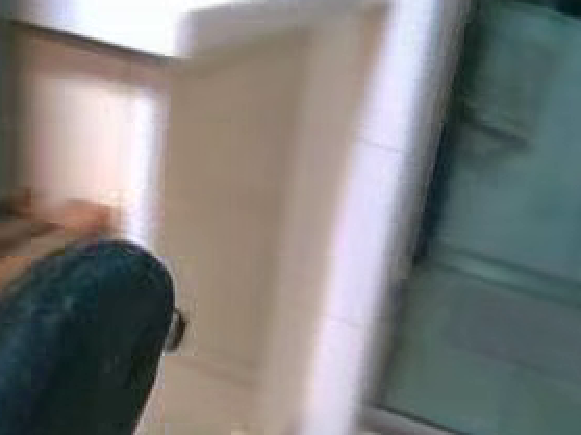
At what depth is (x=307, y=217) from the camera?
1.00 metres

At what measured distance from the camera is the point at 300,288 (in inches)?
41.70

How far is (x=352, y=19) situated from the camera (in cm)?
95.3

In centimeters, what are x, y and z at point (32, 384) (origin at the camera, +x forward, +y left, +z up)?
(7.0, 2.1, -1.3)

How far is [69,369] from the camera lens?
76 mm

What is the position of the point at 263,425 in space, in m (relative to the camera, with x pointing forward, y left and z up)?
(1.097, 0.033, -0.269)

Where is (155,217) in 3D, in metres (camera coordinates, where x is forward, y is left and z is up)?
(0.643, 0.100, 0.000)

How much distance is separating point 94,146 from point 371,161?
0.55 meters

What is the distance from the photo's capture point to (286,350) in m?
1.09

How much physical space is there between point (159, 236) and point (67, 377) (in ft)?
1.93

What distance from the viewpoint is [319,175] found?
992 millimetres

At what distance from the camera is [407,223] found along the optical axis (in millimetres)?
1233

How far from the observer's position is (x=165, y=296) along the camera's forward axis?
102 millimetres

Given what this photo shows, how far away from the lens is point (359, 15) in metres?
0.98

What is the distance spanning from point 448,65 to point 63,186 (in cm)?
68.0
